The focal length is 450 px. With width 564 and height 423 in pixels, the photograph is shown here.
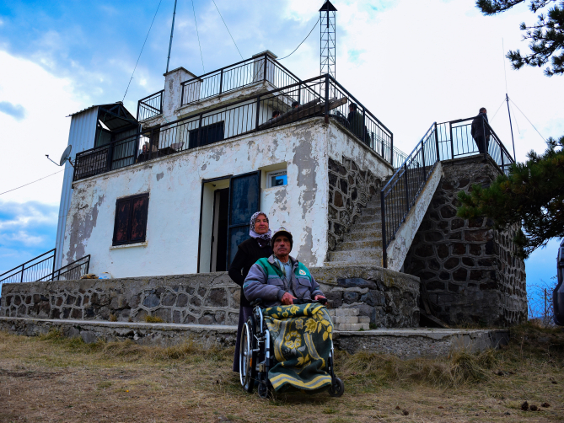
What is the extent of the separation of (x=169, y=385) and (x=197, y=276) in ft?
11.4

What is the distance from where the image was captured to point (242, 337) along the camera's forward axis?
3800 millimetres

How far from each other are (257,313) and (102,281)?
608 cm

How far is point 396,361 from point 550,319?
6421 mm

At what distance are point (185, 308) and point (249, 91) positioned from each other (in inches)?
307

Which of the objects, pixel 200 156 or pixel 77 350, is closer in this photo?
pixel 77 350

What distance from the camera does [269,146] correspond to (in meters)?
8.41

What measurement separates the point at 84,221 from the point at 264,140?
223 inches

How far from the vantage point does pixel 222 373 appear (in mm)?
4294

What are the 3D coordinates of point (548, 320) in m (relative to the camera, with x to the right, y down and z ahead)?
(5.20, 2.13, 8.87)

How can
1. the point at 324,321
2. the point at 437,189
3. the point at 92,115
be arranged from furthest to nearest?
the point at 92,115 → the point at 437,189 → the point at 324,321

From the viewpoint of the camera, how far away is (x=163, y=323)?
6.49 metres

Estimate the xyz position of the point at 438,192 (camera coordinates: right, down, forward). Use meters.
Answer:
(3.16, -0.38, 9.16)

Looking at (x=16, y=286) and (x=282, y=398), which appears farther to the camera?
(x=16, y=286)

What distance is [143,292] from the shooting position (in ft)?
25.7

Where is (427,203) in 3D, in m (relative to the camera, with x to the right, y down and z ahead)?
(2.75, -0.15, 8.56)

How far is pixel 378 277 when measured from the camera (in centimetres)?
563

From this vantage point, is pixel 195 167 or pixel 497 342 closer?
pixel 497 342

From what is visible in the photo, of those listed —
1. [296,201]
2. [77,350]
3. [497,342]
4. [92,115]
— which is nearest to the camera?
[497,342]

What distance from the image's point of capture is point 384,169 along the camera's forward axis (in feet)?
32.6

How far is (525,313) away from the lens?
1030cm

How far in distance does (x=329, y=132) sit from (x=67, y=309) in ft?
20.5

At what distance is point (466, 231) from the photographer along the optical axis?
8.63 m
